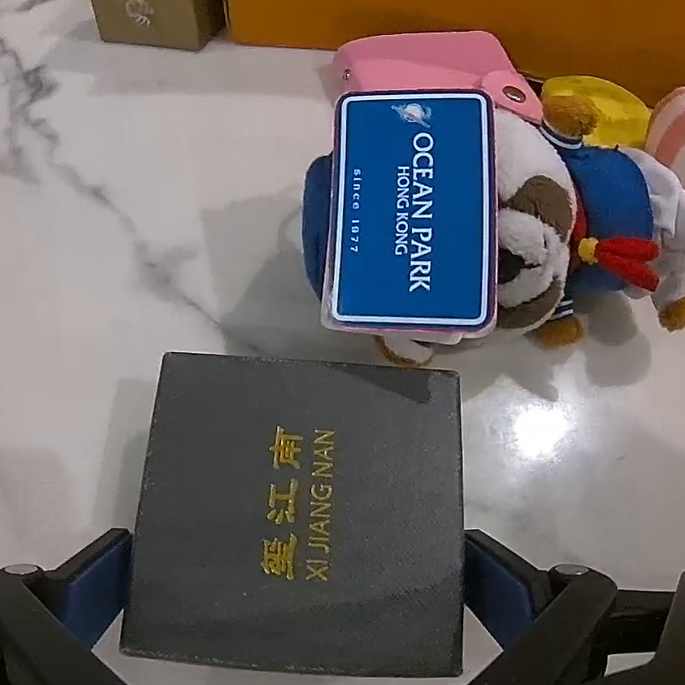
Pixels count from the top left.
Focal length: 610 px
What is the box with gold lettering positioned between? It is between the two jaws of the gripper.
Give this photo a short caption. Gripper around a dark box near a plush toy
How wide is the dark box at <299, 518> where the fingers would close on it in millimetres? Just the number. 71
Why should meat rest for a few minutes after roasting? Resting helps the meat keep more of its juices when it is cut.
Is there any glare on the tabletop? Yes, a bright spot on the right
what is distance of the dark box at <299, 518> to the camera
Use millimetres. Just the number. 128
